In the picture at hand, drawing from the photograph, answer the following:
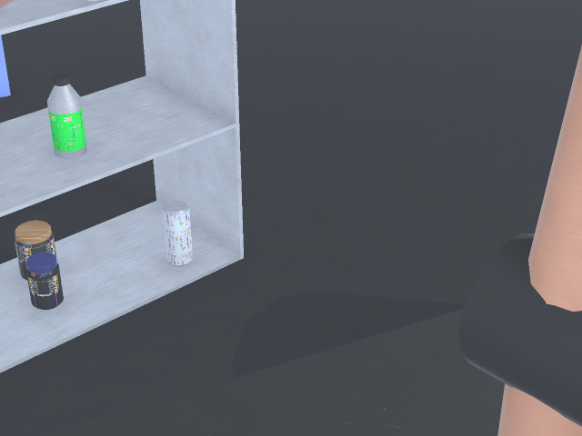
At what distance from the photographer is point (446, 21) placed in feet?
11.141

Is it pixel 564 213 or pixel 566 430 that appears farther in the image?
pixel 566 430

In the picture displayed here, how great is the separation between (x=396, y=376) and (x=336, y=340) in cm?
102.7

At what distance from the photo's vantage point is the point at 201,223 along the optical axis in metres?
2.282

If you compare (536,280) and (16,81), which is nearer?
(536,280)

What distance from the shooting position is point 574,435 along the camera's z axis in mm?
676

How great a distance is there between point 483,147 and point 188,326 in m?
1.010

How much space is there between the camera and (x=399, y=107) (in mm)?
2841

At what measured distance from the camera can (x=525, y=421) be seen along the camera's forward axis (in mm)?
688

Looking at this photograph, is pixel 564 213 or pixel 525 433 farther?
pixel 525 433

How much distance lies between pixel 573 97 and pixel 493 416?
378mm

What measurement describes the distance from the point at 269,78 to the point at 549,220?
7.938ft

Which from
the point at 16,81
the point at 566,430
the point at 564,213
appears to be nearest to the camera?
the point at 564,213

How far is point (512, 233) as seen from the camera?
229.1 centimetres

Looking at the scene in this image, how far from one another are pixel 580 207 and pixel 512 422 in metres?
0.170

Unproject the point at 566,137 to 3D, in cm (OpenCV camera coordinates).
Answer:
(16.4, -4.8, 61.8)

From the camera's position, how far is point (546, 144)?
2651 mm

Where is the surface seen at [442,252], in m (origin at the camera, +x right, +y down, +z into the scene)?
(0.325, 0.075, 2.227)

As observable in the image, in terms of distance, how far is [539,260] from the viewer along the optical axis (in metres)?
0.646

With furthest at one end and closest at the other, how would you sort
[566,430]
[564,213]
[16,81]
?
[16,81], [566,430], [564,213]

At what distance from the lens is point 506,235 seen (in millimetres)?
2285

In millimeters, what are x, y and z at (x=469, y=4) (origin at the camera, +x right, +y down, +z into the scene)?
(607, -724, 3525)

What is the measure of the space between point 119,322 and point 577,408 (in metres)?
1.479
